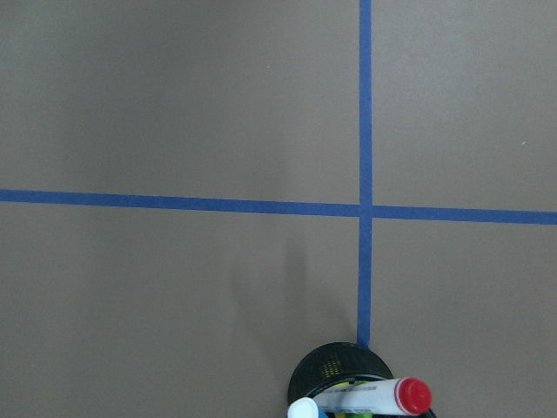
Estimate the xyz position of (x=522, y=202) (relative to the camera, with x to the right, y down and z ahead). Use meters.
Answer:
(0.193, -0.004, 0.316)

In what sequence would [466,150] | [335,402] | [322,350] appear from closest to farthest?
[335,402] < [322,350] < [466,150]

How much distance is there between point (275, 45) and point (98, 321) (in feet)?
0.883

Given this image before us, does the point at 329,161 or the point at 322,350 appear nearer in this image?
the point at 322,350

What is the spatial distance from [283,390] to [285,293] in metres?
0.073

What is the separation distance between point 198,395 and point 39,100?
28.0 centimetres

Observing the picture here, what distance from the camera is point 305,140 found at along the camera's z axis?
330 mm

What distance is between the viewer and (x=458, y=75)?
1.088 feet

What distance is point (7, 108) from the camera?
0.346m

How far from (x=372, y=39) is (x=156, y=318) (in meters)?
0.290

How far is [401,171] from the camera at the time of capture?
1.061ft

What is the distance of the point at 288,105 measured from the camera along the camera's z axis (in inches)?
13.17

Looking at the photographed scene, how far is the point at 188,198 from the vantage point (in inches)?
12.93

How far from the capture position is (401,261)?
0.314 metres

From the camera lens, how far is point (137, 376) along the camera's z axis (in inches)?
12.29

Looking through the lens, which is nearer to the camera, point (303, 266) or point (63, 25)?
point (303, 266)

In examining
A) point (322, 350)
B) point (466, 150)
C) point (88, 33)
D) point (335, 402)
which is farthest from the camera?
point (88, 33)

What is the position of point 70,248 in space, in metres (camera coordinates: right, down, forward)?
(-0.170, 0.033, 0.328)

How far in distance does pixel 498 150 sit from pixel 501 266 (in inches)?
3.66

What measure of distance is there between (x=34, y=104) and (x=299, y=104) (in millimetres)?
229

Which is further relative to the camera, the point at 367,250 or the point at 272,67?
the point at 272,67

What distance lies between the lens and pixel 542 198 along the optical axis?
1.037 feet

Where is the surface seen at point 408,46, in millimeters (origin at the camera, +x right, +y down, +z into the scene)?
(109, -135, 337)
